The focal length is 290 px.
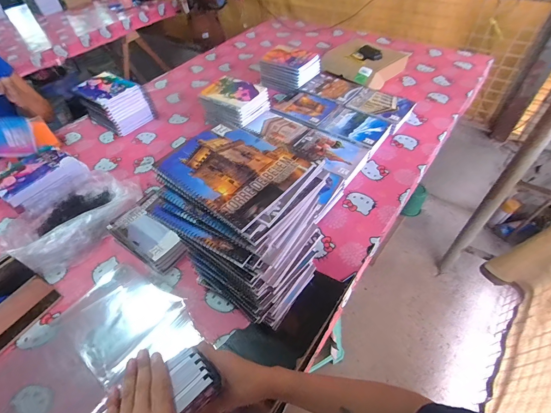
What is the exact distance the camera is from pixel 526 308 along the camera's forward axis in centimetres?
135.0

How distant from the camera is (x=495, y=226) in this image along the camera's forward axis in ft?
6.162

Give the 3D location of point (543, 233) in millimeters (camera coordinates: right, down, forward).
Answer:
(1186, 118, 1314)

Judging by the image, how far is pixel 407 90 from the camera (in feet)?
3.902

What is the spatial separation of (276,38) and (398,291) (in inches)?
60.73

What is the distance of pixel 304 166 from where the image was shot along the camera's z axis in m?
0.419

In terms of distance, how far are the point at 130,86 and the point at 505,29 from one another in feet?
5.354

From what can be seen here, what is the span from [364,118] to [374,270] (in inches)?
38.96

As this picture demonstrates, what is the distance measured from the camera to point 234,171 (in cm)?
42.2

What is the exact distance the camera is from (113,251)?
0.755 meters

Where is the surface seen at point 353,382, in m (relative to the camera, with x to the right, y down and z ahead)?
(0.117, 0.265, 0.446)

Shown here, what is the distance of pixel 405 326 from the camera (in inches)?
59.87

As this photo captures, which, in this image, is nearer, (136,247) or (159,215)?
(159,215)

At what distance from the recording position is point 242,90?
1.021 metres

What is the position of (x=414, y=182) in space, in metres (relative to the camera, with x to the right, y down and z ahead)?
(0.409, -0.071, 0.869)

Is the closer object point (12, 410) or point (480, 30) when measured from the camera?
point (12, 410)

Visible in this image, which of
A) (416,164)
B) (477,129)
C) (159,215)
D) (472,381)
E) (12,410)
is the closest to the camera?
(159,215)

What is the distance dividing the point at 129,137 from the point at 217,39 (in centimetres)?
156.2

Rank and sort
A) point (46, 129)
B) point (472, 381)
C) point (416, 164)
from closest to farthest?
point (416, 164) → point (46, 129) → point (472, 381)

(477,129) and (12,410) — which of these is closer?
(12,410)

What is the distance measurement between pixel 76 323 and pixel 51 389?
5.02 inches

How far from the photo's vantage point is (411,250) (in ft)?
5.859

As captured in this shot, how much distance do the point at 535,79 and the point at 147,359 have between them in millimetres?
2008
